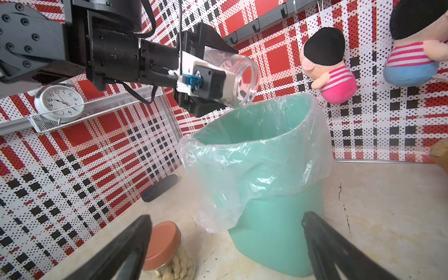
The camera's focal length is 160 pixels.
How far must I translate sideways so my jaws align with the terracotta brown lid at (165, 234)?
Left: 12.0 centimetres.
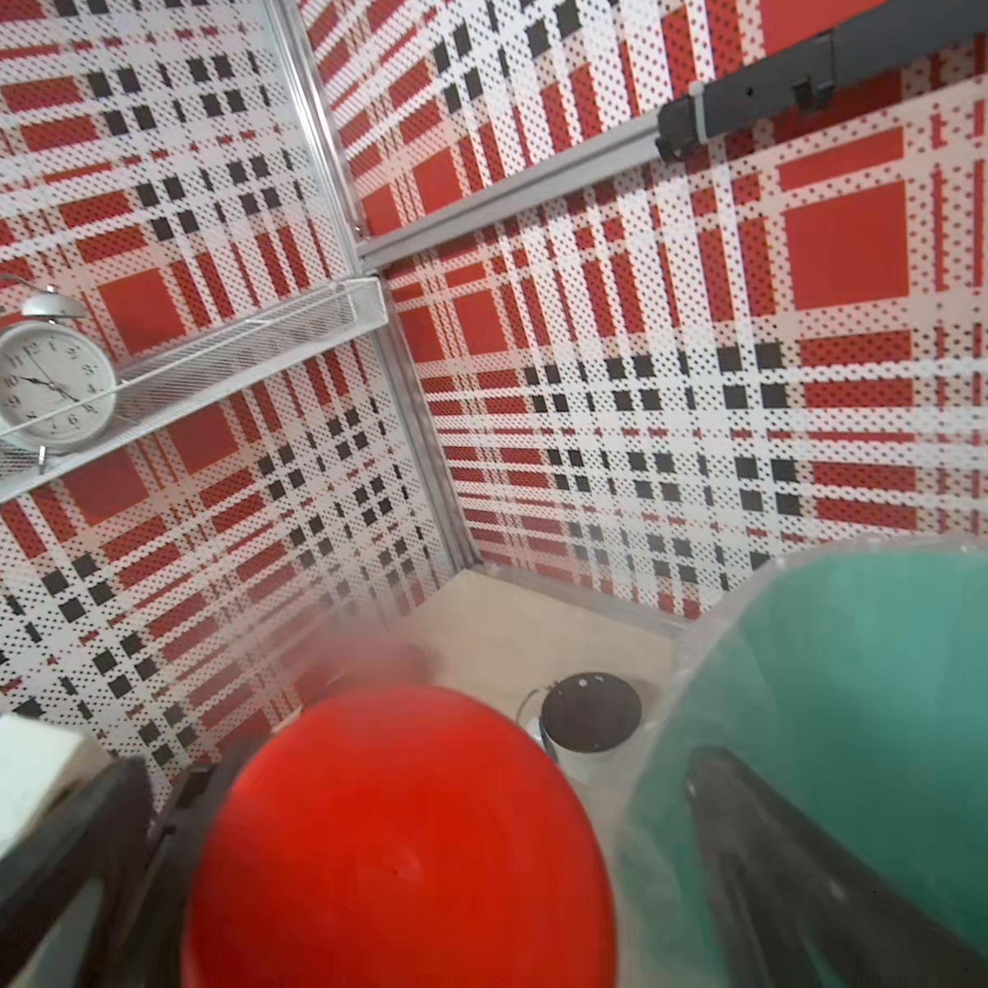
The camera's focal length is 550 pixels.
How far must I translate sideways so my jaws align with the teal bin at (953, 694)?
Right: 23.3 centimetres.
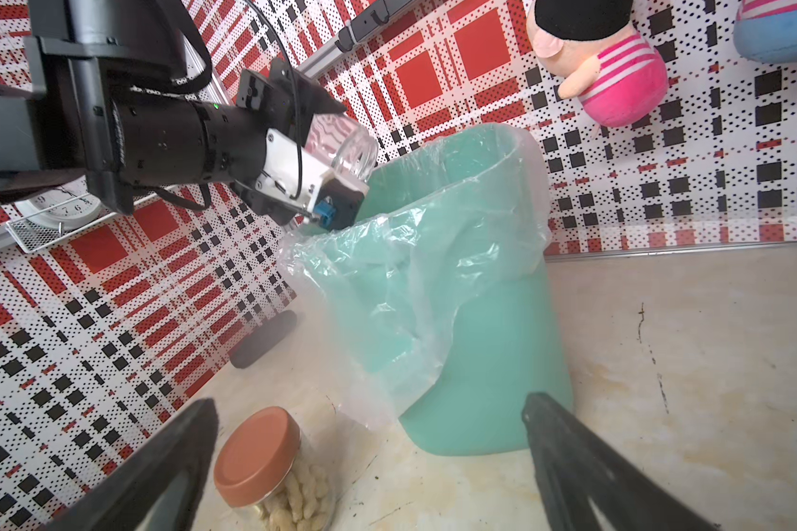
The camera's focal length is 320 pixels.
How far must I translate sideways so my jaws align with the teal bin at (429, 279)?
Right: 4.1 centimetres.
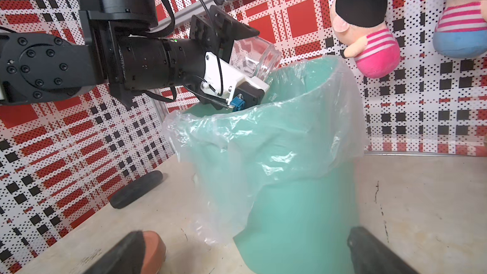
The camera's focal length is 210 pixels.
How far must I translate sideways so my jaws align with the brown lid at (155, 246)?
Left: 12.7 centimetres.
